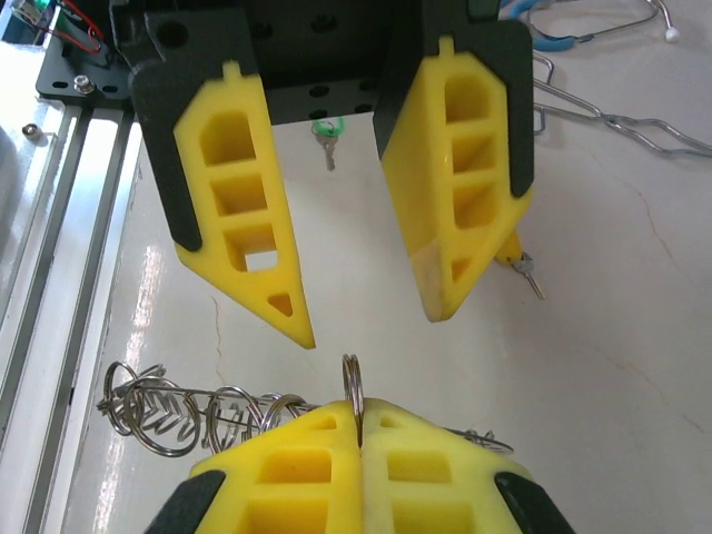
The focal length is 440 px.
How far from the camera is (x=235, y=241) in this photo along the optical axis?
0.102 metres

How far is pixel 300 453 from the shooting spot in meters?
0.071

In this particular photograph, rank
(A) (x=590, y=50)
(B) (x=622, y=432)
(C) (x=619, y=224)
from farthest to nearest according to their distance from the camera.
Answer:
(A) (x=590, y=50) > (C) (x=619, y=224) > (B) (x=622, y=432)

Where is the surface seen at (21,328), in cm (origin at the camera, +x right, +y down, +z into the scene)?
(-20.2, 3.8, 26.3)

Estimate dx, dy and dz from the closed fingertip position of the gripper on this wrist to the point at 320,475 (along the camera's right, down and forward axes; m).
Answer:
(-0.007, 0.001, -0.022)

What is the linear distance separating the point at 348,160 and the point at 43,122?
226 millimetres

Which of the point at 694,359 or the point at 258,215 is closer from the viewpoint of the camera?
the point at 258,215

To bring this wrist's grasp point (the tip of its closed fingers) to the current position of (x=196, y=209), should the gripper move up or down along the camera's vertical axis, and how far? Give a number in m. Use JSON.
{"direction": "up", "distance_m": 0.046}

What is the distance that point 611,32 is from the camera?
445 mm

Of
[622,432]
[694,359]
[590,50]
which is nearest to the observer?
[622,432]

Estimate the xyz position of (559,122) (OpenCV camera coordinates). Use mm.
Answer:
(184, -129, 389)

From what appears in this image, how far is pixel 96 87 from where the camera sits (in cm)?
32.6

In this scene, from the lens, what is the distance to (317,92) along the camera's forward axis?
134mm

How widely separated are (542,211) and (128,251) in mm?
309

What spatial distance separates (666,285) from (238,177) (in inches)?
14.41

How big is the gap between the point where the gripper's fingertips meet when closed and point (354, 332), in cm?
19.7

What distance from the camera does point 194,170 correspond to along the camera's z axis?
0.093m

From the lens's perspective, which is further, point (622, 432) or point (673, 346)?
point (673, 346)

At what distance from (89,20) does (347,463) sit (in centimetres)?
39.4

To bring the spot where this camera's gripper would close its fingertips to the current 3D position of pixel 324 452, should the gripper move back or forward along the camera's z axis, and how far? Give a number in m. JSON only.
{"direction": "back", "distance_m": 0.024}

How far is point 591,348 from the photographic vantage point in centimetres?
31.0

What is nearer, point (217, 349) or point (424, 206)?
point (424, 206)

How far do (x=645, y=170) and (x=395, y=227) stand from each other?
24.1cm

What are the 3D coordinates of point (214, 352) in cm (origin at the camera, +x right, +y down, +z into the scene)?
(-8.7, 5.3, 27.3)

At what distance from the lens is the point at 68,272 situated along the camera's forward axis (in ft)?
0.919

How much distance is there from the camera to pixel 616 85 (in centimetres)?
41.9

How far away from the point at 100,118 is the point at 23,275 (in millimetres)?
131
